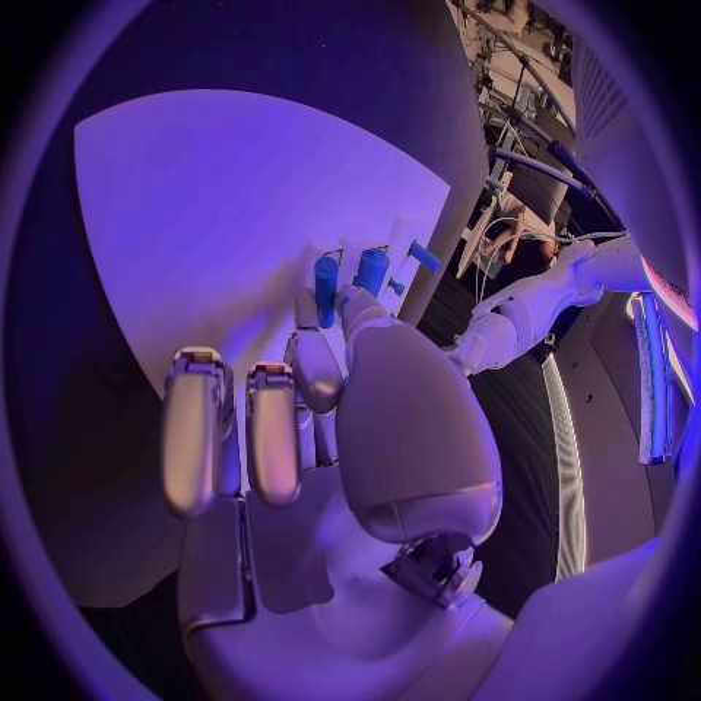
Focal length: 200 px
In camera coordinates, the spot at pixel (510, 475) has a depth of 94.3 centimetres.
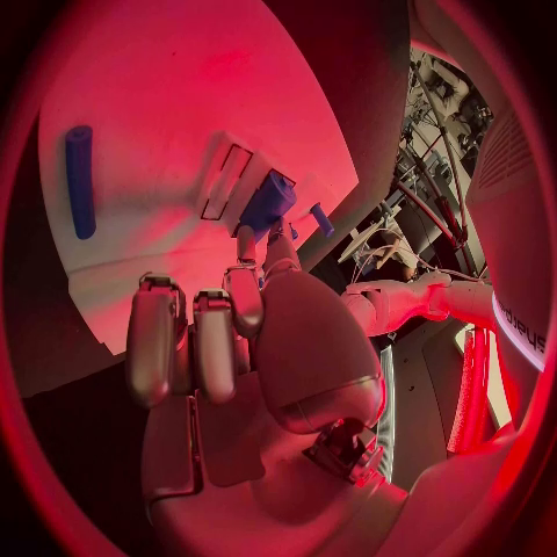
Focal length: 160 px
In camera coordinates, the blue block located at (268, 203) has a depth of 12.1 centimetres.
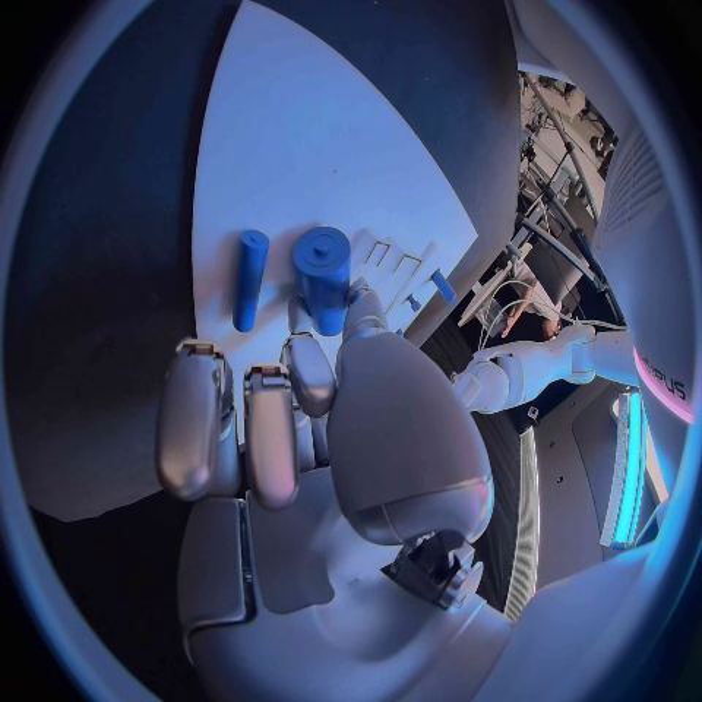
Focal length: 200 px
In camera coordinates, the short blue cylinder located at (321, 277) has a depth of 9.8 centimetres.
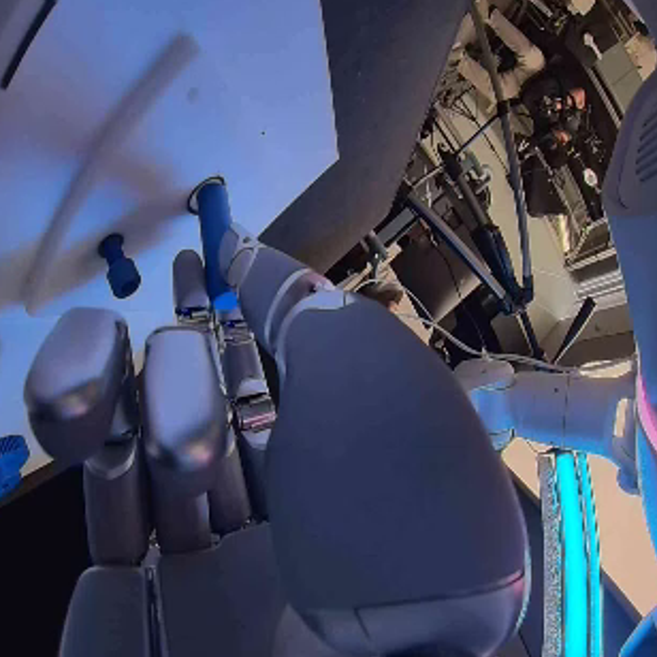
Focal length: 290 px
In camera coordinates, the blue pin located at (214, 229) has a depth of 12.0 centimetres.
